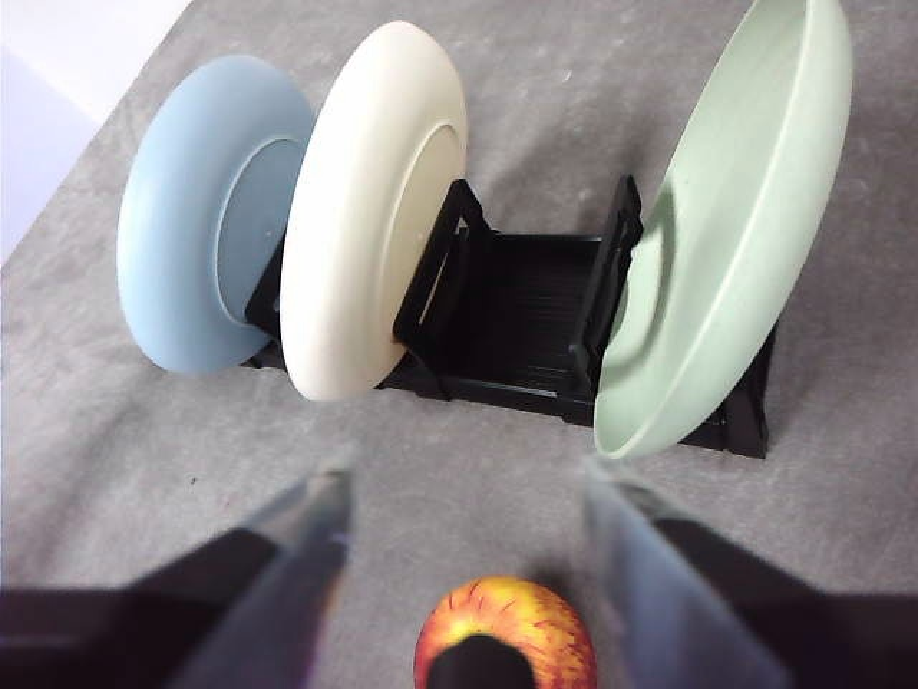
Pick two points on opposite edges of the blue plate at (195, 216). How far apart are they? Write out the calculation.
Actual size ~ 17.7 cm
Opposite edges: (175, 370), (240, 55)
Apparent size = sqrt((240 - 175)**2 + (370 - 55)**2) = 322 px
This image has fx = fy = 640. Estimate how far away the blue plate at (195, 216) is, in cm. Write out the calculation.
Depth = focal length * actual size / apparent size = 640 * 17.7 / 322 = 35.2 cm
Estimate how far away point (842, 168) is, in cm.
35.4
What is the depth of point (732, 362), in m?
0.190
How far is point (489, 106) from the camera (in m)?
0.513
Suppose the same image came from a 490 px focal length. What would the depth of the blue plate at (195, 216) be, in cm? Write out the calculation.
Depth = focal length * actual size / apparent size = 490 * 17.7 / 322 = 26.9 cm
